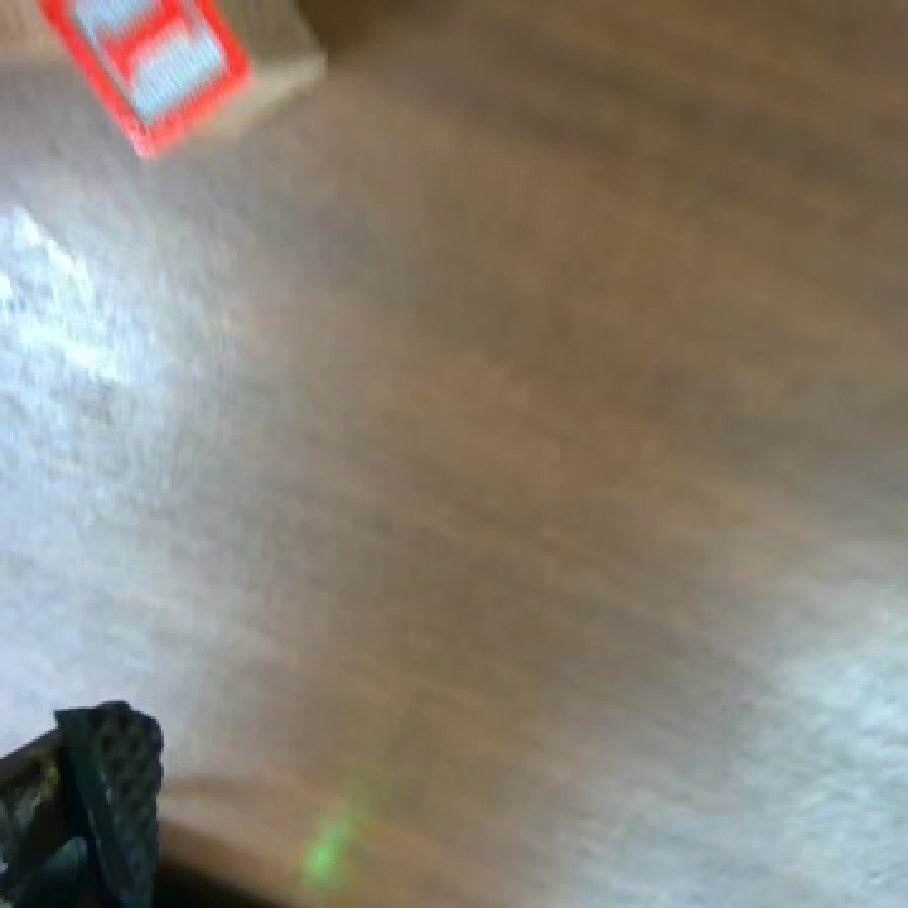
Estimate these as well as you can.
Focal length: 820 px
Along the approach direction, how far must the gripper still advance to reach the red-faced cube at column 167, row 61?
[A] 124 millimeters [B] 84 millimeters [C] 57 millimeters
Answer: B
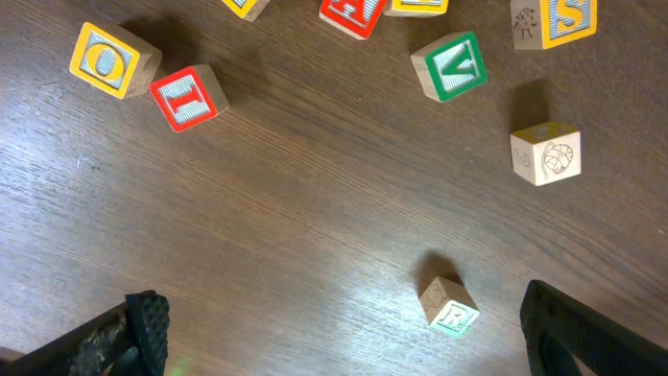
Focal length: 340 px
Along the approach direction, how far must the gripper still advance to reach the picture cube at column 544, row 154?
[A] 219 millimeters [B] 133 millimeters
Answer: B
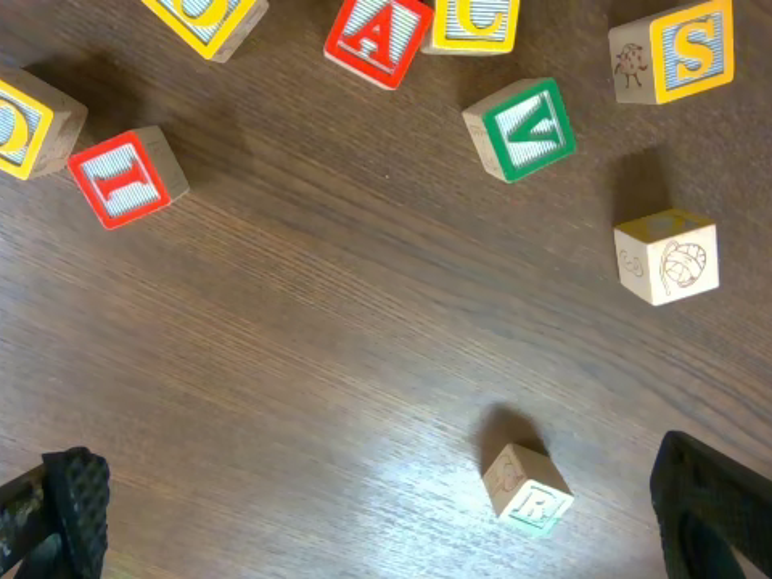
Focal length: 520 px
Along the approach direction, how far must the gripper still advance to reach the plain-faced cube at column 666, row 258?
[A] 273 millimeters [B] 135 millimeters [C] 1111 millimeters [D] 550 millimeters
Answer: B
